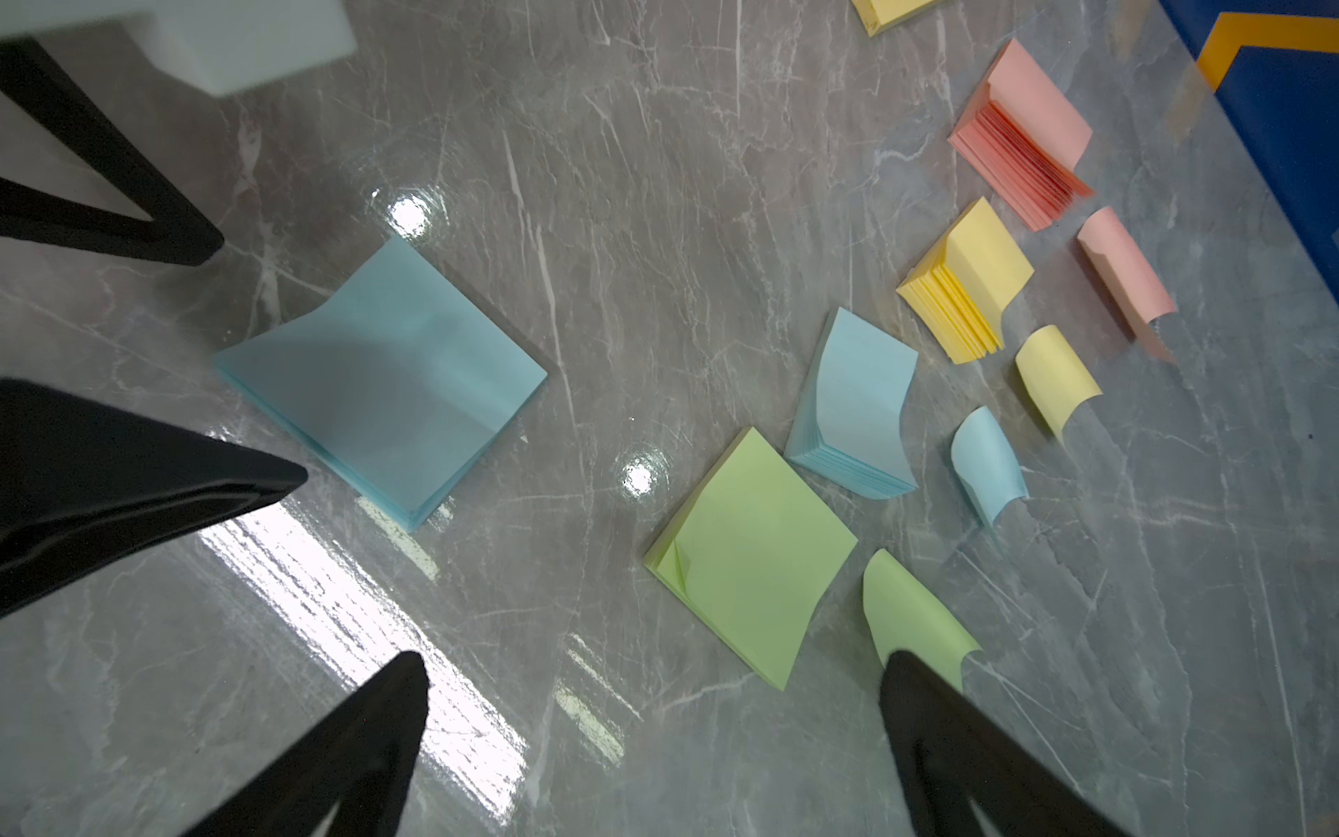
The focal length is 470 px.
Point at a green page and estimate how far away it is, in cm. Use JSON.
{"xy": [913, 623], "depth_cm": 24.0}
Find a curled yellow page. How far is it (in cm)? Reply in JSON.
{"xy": [1057, 379], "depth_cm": 27.7}
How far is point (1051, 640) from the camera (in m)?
0.268
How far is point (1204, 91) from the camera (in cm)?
33.4
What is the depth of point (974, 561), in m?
0.257
